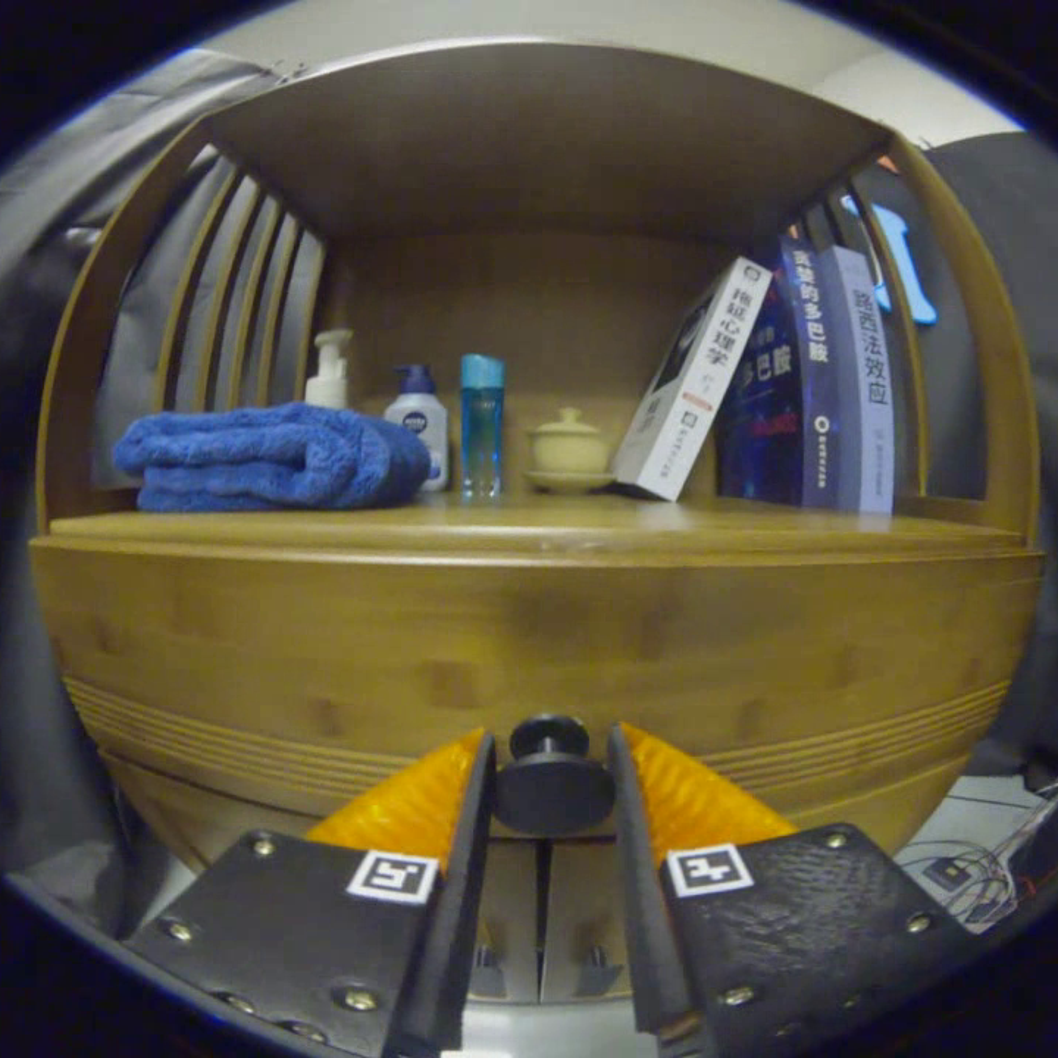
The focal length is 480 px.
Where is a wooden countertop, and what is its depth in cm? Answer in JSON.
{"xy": [542, 529], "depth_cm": 15.6}
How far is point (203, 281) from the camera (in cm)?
23.8
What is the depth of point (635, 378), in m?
0.50
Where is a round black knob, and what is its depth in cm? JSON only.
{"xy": [551, 778], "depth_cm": 12.0}
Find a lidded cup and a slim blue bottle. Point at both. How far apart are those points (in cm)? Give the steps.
Lidded cup: at (569, 445), depth ≈ 39.6 cm
Slim blue bottle: at (482, 422), depth ≈ 41.4 cm
Difference across the image ≈ 8.2 cm
Depth difference = 41.4 − 39.6 = 1.8 cm
Distance = √(difference across the image² + depth difference²) = √(8.2² + 1.8²) = 8.4 cm
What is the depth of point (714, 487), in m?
0.51
